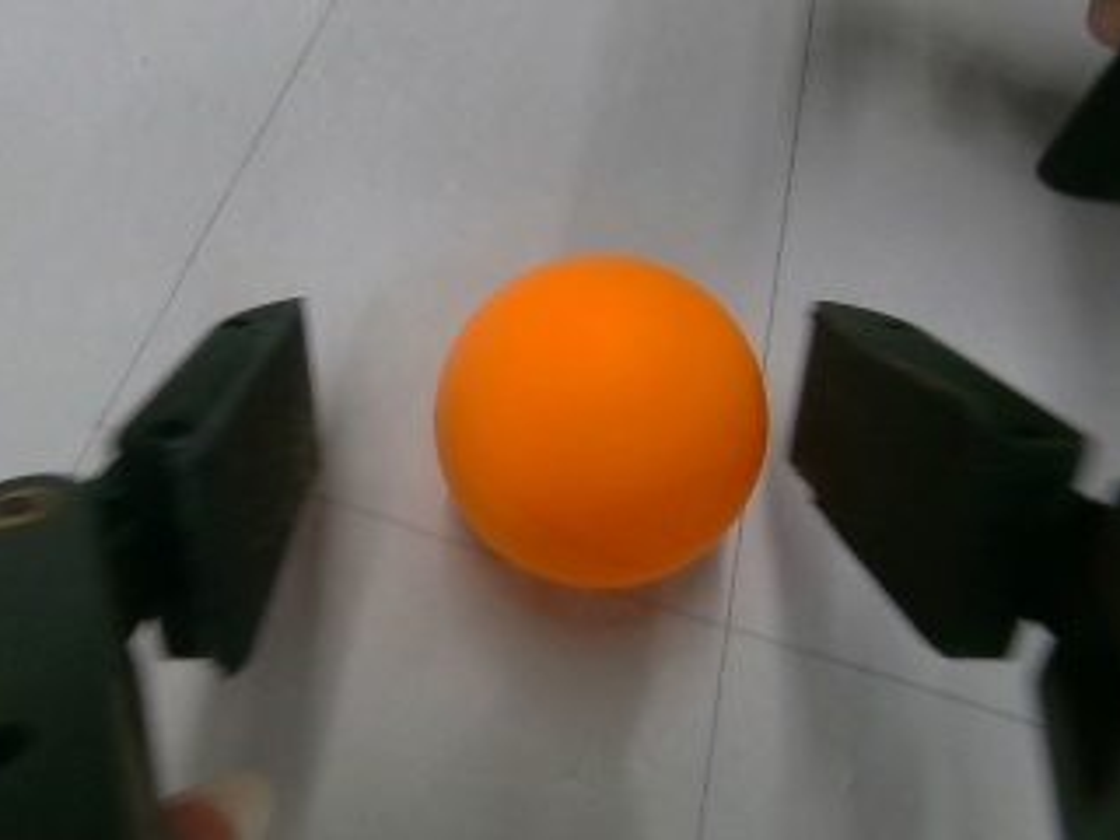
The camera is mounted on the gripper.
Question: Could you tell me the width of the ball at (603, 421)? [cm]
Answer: 3.8cm.

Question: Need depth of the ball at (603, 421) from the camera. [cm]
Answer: 7.8cm.

